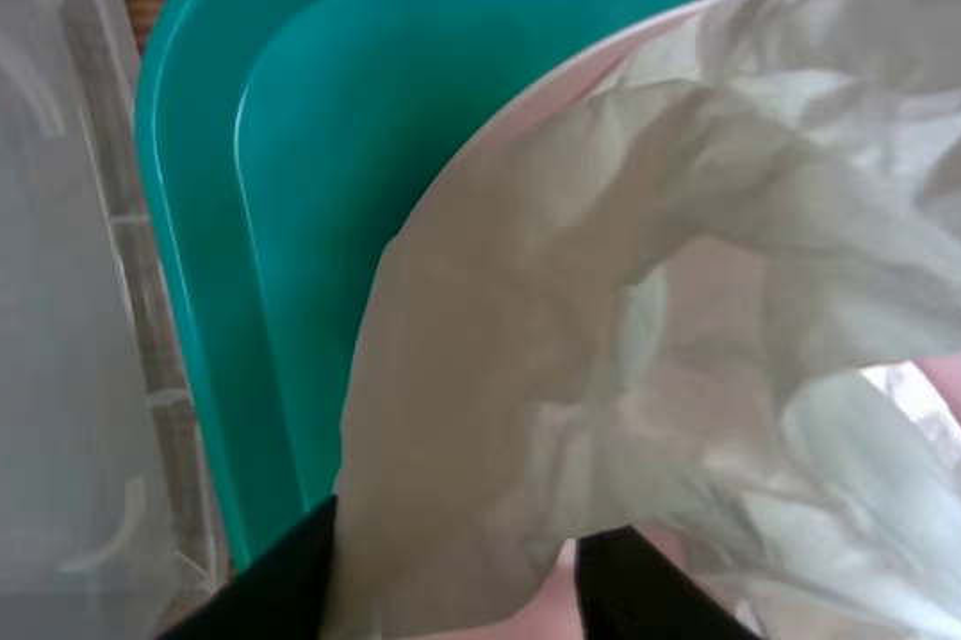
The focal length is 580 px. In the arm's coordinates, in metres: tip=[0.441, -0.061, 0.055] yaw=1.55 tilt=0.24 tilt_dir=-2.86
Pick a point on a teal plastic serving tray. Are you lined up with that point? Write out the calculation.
Teal plastic serving tray: pixel (314, 98)
Spot straight below the gripper: (480, 403)
Offset right in the picture: about -0.040 m
Offset up in the picture: about 0.074 m
Picture right, in the arm's axes = (cos(yaw), sin(yaw)) = (cos(1.55), sin(1.55)) = (0.021, 1.000)
Picture up, in the arm's axes = (-sin(yaw), cos(yaw)) = (-1.000, 0.021)
Move = offset right * picture right + offset up * picture up = -0.040 * (0.021, 1.000) + 0.074 * (-1.000, 0.021) = (-0.075, -0.038) m
Target = tip + move = (0.441, -0.061) + (-0.075, -0.038) = (0.366, -0.099) m
Distance to move = sqrt((-0.075)^2 + (-0.038)^2) = 0.084 m
Lined up (within 0.02 m)? 0.084 >= 0.02, so no
